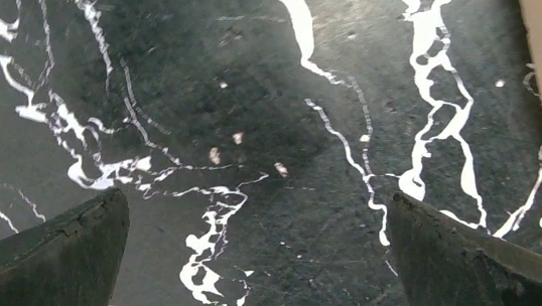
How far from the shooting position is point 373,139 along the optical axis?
0.603 feet

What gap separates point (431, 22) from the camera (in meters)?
0.165

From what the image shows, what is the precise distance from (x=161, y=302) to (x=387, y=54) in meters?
0.149

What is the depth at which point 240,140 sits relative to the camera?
0.172 meters

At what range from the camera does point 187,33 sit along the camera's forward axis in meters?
0.149

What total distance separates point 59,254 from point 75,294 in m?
0.014

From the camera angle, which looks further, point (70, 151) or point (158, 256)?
point (158, 256)

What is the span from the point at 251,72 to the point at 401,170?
8.3 centimetres

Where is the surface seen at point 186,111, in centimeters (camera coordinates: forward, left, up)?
(16.2, 3.1, 1.6)

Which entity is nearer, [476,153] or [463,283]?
[463,283]

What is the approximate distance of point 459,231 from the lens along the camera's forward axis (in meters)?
0.106

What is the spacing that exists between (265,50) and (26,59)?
0.266ft

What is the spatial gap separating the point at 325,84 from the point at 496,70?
7.3 centimetres

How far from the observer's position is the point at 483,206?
0.215 metres

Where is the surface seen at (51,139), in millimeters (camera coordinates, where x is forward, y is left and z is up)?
(157, 80, 5)

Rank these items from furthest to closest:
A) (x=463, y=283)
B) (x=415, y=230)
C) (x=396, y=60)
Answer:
(x=396, y=60) → (x=415, y=230) → (x=463, y=283)

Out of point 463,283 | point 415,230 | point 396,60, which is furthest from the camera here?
point 396,60

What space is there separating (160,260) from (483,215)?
0.157 metres

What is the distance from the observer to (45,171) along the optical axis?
0.162m

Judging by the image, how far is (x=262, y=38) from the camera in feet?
0.508

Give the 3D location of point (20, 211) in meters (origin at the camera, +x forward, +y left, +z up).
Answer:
(0.168, 0.098, -0.023)

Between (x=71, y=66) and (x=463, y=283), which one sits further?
(x=71, y=66)

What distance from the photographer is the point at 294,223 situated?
19.7 cm
